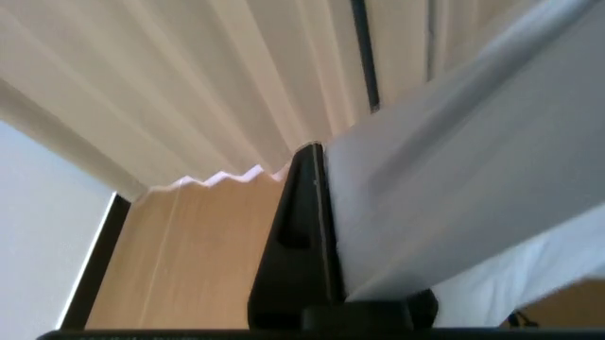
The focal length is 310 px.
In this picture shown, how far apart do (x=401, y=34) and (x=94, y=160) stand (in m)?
1.261

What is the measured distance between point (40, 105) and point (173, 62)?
0.572 metres

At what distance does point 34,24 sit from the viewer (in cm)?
78.7

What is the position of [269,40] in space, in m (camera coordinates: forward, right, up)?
(0.782, -0.076, 0.329)

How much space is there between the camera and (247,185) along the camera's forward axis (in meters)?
1.339

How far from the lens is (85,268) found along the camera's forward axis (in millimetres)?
1295

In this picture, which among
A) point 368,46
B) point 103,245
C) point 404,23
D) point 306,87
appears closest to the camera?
point 368,46

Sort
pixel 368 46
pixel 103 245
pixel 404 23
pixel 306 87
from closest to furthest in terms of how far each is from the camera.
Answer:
pixel 368 46
pixel 404 23
pixel 306 87
pixel 103 245

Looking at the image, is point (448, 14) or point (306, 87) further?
point (306, 87)

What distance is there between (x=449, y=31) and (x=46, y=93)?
1.195 m

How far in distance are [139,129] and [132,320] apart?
749 millimetres

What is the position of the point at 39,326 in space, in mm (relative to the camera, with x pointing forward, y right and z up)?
(1121, -947, -569)

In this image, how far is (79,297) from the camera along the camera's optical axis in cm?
124.9

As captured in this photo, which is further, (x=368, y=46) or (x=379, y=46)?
(x=379, y=46)

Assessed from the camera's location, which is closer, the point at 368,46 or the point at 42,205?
the point at 368,46

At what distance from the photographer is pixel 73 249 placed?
1.260 metres

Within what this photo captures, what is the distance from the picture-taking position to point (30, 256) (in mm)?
1114

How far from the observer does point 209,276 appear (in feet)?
3.916

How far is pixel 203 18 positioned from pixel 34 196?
3.138 feet

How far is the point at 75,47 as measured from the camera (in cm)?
84.0

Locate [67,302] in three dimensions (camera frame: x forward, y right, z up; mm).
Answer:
(1216, -918, -526)

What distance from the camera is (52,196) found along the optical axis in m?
1.198

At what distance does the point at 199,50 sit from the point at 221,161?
535 mm
